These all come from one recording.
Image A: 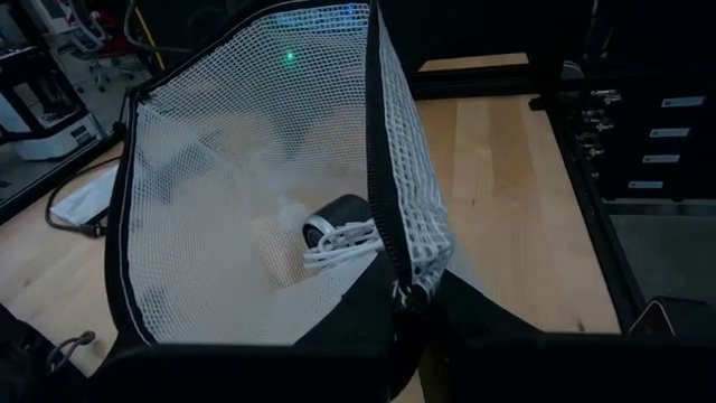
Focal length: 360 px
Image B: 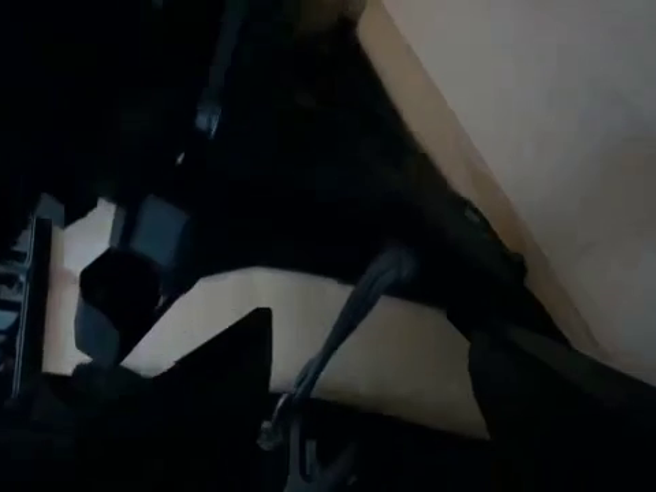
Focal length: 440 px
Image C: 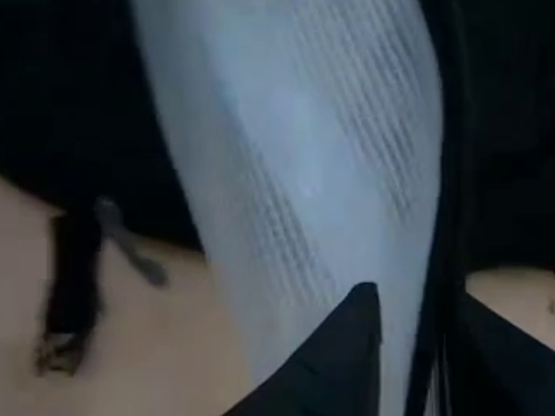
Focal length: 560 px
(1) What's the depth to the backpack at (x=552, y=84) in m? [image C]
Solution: ~0.290m.
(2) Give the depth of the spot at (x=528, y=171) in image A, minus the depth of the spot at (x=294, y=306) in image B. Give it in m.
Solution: 0.186m.
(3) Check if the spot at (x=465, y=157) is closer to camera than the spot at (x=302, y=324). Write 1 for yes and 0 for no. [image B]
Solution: 1
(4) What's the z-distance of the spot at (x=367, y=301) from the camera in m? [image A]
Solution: ~0.072m.
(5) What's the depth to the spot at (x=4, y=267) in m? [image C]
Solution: ~0.323m.
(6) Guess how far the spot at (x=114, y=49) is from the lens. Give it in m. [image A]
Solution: ~4.222m.
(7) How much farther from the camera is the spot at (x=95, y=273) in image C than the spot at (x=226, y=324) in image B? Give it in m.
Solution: 0.076m.
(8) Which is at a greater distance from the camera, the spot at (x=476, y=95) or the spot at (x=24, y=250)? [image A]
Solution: The spot at (x=476, y=95).
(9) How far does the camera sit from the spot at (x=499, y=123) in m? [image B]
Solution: ~0.160m.
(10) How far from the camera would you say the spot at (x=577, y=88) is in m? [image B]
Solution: ~0.144m.
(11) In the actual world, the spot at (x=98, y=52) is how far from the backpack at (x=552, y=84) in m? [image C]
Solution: ~0.246m.
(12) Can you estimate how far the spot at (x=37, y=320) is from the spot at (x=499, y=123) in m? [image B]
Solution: ~0.519m.
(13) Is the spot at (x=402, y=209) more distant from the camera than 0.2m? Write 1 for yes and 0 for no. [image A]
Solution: 0
